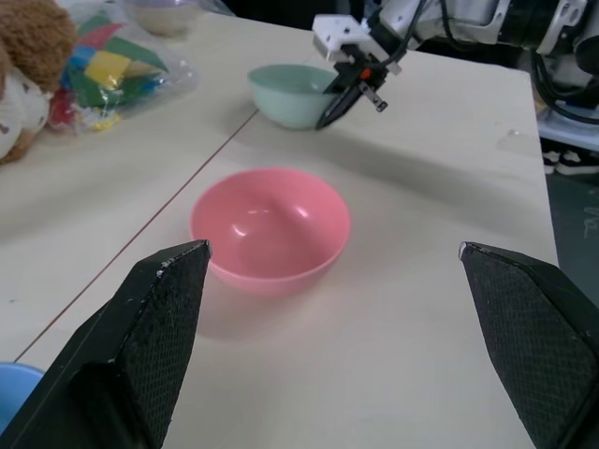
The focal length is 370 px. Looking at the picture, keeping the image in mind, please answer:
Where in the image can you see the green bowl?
[292,94]

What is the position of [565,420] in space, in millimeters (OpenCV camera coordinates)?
(45, 33, 62)

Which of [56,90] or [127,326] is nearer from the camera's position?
[127,326]

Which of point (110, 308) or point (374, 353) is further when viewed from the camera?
point (374, 353)

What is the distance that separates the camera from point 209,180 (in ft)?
1.32

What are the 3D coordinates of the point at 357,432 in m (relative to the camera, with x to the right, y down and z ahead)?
(0.038, 0.134, 0.237)

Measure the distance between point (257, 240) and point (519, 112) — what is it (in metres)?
0.48

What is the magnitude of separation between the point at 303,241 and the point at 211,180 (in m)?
0.14

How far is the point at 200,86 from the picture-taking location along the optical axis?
0.55 metres

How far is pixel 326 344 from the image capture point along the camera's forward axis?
0.28 metres

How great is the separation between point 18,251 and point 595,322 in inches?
15.34

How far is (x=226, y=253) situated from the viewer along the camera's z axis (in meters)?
0.32

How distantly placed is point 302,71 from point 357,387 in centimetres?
40.2

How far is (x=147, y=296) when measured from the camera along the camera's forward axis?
6.7 cm

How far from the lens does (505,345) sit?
80 millimetres

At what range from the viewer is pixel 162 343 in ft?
0.23

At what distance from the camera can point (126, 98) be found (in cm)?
45.8

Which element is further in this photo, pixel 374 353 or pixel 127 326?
pixel 374 353
